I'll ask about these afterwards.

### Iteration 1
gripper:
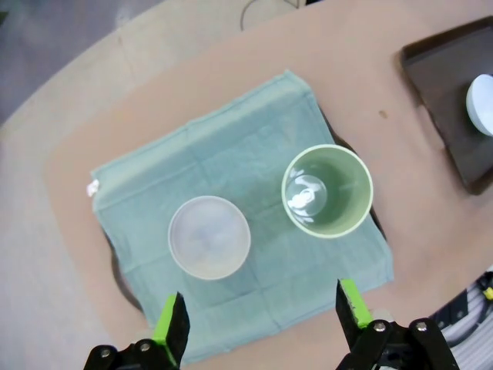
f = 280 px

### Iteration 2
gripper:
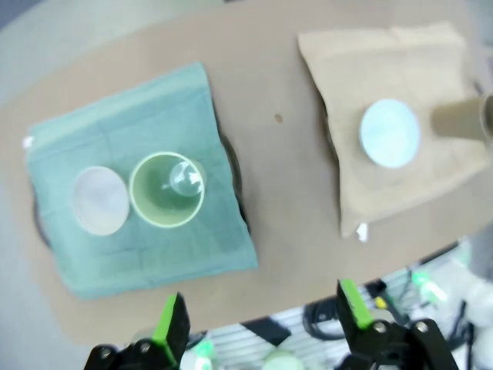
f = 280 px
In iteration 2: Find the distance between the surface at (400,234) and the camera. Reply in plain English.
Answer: Roughly 51.4 cm from the viewpoint.
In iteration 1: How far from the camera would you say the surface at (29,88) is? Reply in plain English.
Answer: About 122.4 cm.
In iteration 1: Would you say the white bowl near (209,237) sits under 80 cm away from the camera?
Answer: Yes.
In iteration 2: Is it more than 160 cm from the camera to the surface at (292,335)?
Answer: No.
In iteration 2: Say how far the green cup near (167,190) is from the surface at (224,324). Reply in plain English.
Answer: Roughly 29.4 cm.
